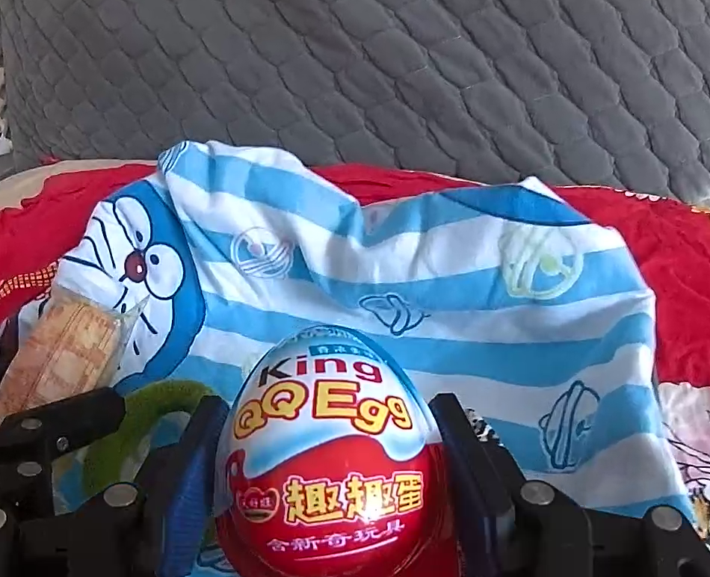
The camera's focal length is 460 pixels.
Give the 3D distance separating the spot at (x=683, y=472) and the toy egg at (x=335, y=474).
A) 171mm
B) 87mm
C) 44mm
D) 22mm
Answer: A
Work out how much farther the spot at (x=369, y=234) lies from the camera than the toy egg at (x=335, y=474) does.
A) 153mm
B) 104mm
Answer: A
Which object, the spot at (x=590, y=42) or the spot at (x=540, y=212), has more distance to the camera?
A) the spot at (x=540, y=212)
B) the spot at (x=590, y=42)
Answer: B
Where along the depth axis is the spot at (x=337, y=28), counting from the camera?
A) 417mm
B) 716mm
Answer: A
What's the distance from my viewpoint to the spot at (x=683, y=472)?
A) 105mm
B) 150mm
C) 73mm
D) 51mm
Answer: B
